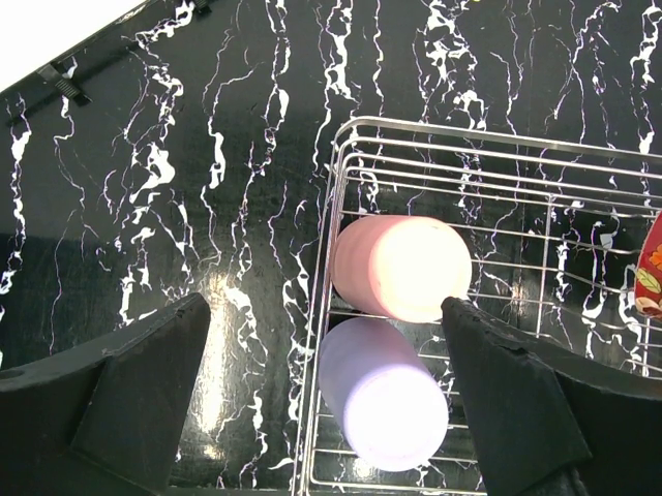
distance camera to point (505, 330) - 0.108 m.
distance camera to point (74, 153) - 0.366 m.
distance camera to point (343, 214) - 0.381 m.
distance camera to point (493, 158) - 0.396 m.
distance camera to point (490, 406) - 0.107 m.
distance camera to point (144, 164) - 0.370 m.
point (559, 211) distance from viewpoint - 0.399 m.
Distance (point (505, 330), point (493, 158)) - 0.330 m.
